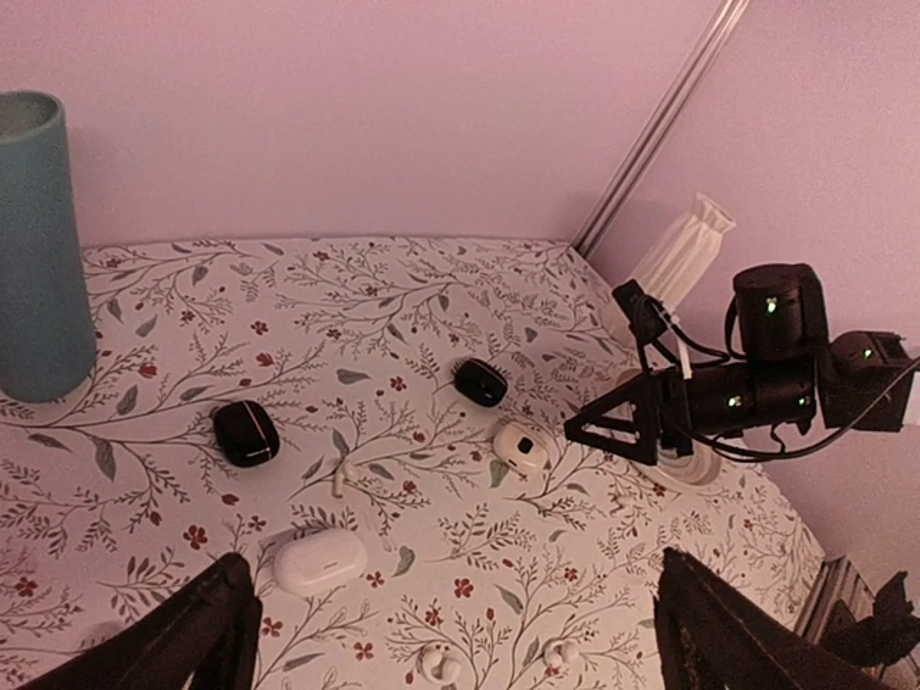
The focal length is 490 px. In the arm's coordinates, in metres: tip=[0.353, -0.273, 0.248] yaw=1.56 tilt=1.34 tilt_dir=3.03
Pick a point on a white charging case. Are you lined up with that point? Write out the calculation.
White charging case: at (314, 564)
Going straight down, the gripper lands: below the image
Offset right in the image ≈ -0.005 m
Offset up in the image ≈ 0.085 m
Image right, in the arm's axes = (cos(yaw), sin(yaw)) = (cos(1.56), sin(1.56)) = (0.011, 1.000)
Image up, in the arm's axes = (-sin(yaw), cos(yaw)) = (-1.000, 0.011)
Move = offset right × image right + offset up × image up = -0.005 × (0.011, 1.000) + 0.085 × (-1.000, 0.011) = (-0.085, -0.004) m
Goal = tip + move = (0.353, -0.273) + (-0.085, -0.004) = (0.268, -0.277) m
Distance to move = √((-0.085)² + (-0.004)²) = 0.085 m
Lined up (within 0.02 m)? 0.085 ≥ 0.02, so no
